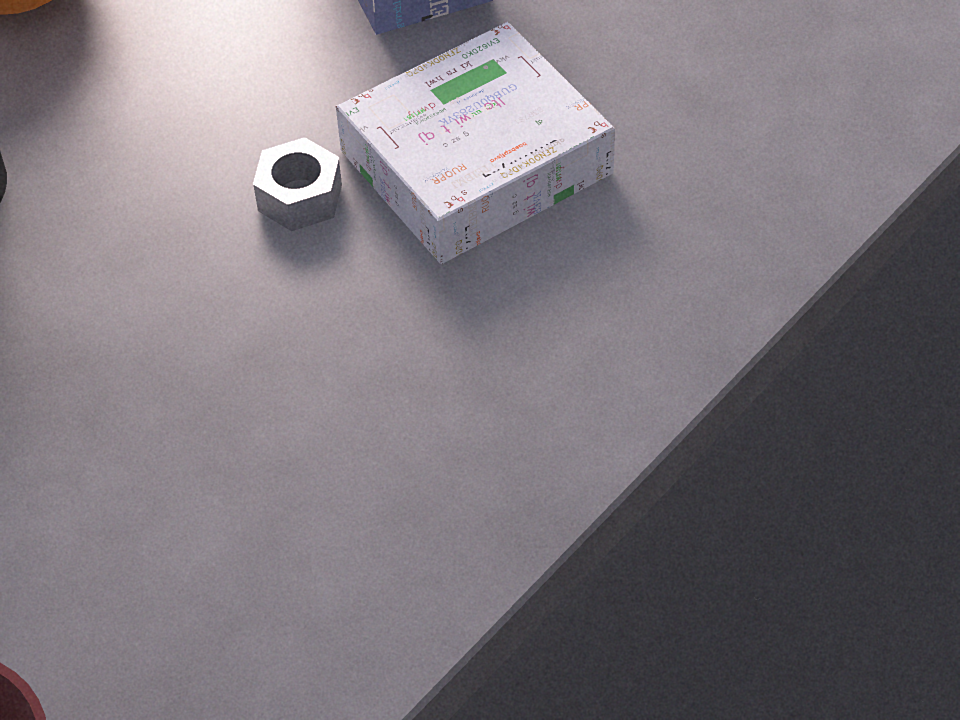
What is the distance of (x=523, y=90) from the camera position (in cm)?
84.7

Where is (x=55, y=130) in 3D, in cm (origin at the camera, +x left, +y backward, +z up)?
(18.2, -88.0, 9.8)

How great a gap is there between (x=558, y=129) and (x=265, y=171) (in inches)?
4.76

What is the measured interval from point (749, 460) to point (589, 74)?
2.921ft

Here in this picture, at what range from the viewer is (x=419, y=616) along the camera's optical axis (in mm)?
730

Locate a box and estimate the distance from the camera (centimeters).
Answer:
(475, 141), 83.0 centimeters

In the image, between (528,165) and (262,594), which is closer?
(262,594)

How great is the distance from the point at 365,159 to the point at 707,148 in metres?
0.144

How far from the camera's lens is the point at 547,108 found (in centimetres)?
84.1

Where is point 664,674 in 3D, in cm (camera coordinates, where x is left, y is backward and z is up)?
(-14.5, -161.7, -24.8)

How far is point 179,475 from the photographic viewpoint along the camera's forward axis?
0.769 metres

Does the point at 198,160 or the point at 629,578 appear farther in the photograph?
the point at 629,578

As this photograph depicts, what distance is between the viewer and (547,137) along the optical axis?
831 mm

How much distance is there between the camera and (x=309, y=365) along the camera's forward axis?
0.799m

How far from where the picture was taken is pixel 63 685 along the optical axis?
2.351ft

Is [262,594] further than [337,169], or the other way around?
[337,169]

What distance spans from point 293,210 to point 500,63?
108 millimetres

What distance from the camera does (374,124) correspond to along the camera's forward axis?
0.838 metres
